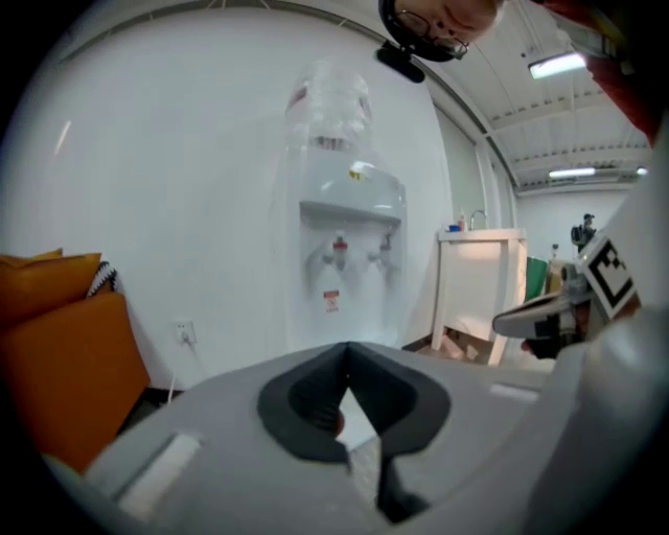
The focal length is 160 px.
Prompt: Which one is more in the foreground, the surface at 376,402 or the surface at 391,226? Reply in plain English.
Response: The nearer to the camera, of the surface at 376,402 and the surface at 391,226, is the surface at 376,402.

Prompt: How far from the surface at 218,293 is the surface at 344,241? Reply in plain English.
Response: Measured point to point, the surface at 344,241 and the surface at 218,293 are 18.1 inches apart.

Prompt: What is the depth value of the surface at 218,293? Reply in plain English.
Response: The scene depth at the surface at 218,293 is 17.7 inches.

Prompt: What's the z-distance of the surface at 344,241 from the camera? Reply in plain English.
Response: The camera is separated from the surface at 344,241 by 11.7 inches.

Prompt: Give the depth of the surface at 422,206 relative to the camera. Reply in plain English.
Response: The camera sees the surface at 422,206 at a depth of 32.3 inches.

Prompt: How far does the surface at 233,163 lie from the point of view of this shot? Reply in plain English.
Response: The scene depth at the surface at 233,163 is 17.2 inches.

Prompt: Tell me the distance from the viewpoint to the surface at 248,312. Reply in plain English.
Response: The depth of the surface at 248,312 is 19.3 inches.

